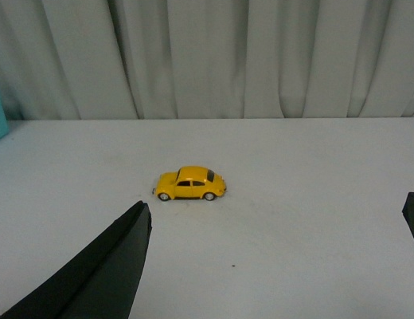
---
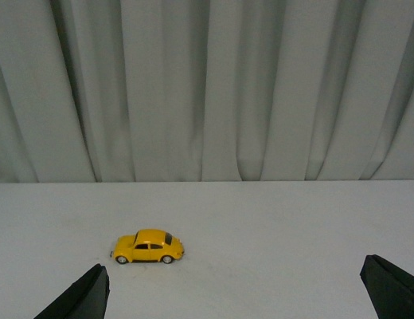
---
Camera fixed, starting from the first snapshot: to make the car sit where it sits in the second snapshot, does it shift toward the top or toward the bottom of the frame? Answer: toward the bottom
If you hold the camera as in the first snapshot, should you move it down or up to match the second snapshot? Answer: up
